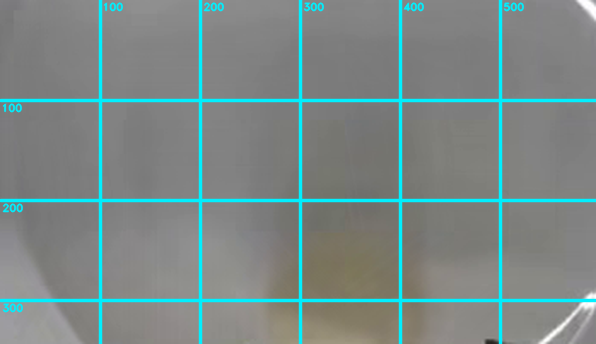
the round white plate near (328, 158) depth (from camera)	28.1 centimetres
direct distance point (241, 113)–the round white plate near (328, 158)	4.7 centimetres
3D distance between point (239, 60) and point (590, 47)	18.2 centimetres
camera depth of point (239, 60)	27.3 centimetres
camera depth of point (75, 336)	26.6 centimetres
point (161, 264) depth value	27.0 centimetres
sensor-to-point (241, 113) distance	27.4 centimetres
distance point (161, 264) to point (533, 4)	22.7 centimetres
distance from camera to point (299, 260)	27.9 centimetres
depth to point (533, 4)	29.0 centimetres
